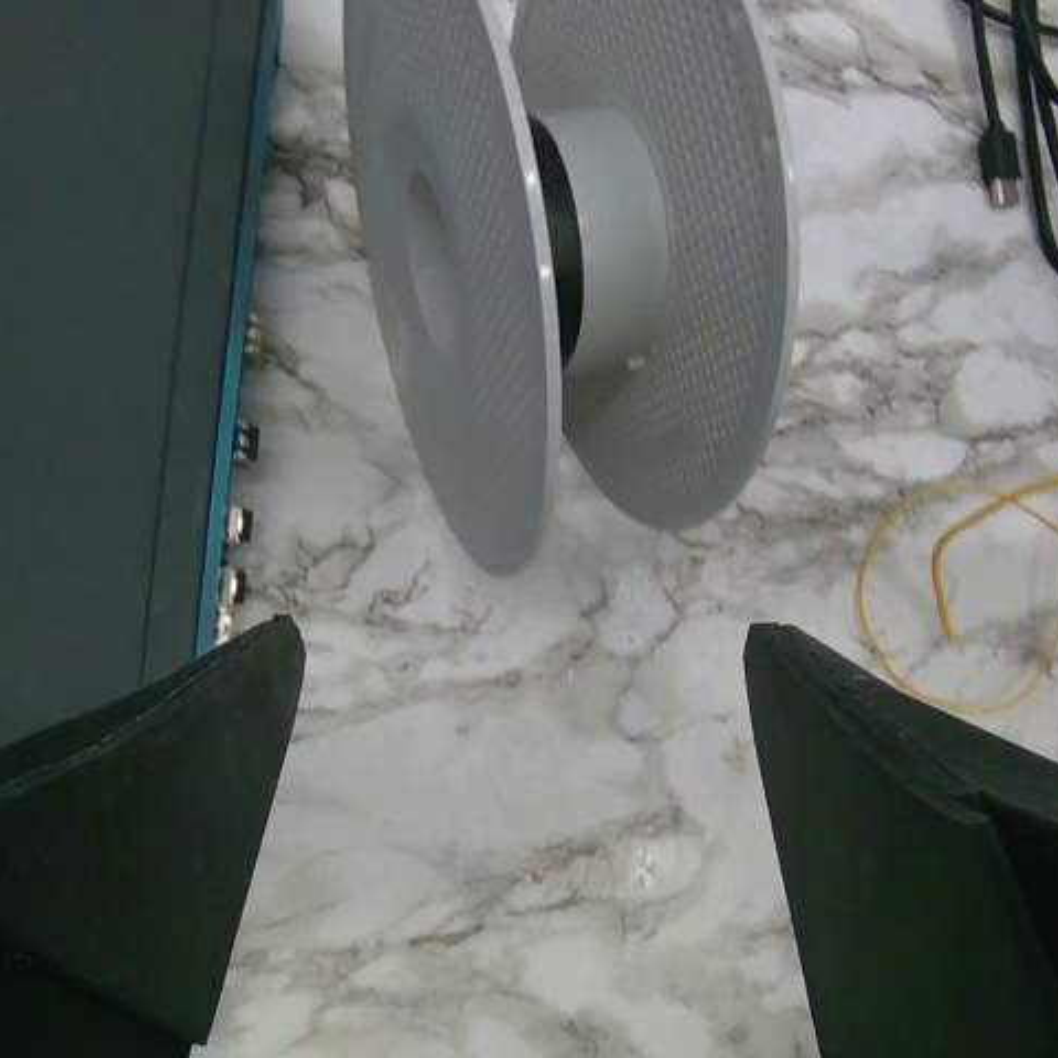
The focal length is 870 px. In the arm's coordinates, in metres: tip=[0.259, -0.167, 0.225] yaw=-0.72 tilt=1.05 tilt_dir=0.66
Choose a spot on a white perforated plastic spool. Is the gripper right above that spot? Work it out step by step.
White perforated plastic spool: pixel (439, 133)
Spot straight below the gripper: (379, 659)
Gap right in the image ≈ -0.008 m, after correcting for the viewing angle (in raw pixels, the point is right of the landing spot)
Gap up in the image ≈ 0.131 m
Image right, in the arm's axes = (cos(yaw), sin(yaw)) = (cos(-0.72), sin(-0.72)) = (0.752, -0.659)
Image up, in the arm's axes = (-sin(yaw), cos(yaw)) = (0.659, 0.752)
Move = gap right × image right + gap up × image up = -0.008 × (0.752, -0.659) + 0.131 × (0.659, 0.752) = (0.080, 0.104) m
Target = tip + move = (0.259, -0.167) + (0.080, 0.104) = (0.339, -0.063) m
Length of the move = √(0.080² + 0.104²) = 0.131 m
Lined up (within 0.02 m)? 0.131 ≥ 0.02, so no
